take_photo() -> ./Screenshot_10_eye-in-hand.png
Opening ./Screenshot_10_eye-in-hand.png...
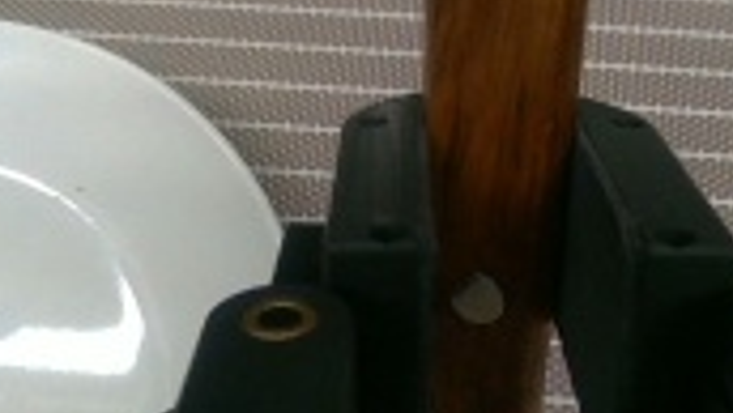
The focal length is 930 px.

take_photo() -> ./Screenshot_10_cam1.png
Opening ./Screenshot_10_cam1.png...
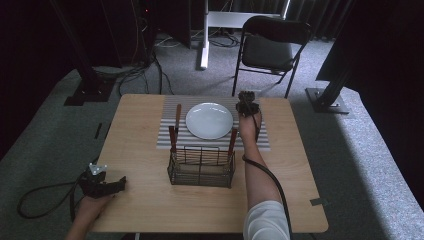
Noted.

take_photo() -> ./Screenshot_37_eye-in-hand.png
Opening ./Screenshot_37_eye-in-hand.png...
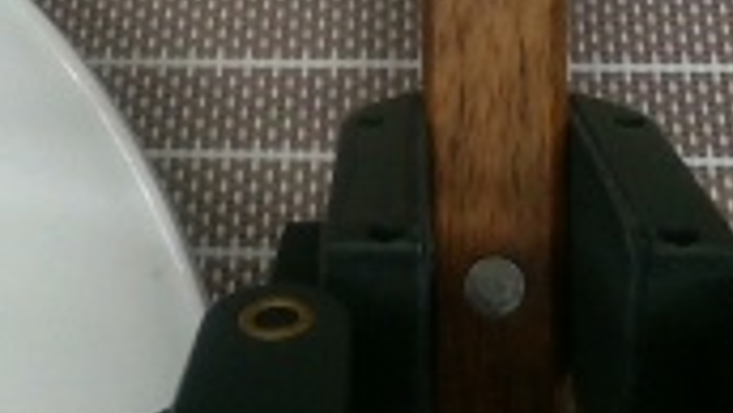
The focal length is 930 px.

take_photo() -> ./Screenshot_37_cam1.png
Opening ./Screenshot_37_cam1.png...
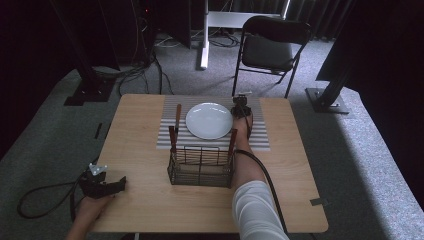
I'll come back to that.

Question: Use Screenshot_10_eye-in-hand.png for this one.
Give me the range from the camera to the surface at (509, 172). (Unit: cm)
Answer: 8.8 centimetres

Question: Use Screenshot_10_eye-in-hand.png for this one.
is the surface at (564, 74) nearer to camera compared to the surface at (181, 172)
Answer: yep

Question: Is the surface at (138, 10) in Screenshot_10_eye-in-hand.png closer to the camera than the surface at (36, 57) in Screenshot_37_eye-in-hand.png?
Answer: nope

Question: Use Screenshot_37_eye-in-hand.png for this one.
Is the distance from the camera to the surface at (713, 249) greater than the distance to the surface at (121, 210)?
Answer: nope

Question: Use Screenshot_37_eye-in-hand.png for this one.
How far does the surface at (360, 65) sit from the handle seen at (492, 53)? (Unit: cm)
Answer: 3.6 centimetres

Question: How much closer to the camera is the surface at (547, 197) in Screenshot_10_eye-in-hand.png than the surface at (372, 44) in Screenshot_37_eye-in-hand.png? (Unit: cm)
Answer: 3.2 centimetres

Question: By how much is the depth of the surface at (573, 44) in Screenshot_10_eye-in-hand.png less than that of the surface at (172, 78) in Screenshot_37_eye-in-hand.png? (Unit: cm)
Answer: 3.8 centimetres

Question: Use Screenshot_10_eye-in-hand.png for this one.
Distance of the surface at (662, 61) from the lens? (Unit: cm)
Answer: 23.8 centimetres

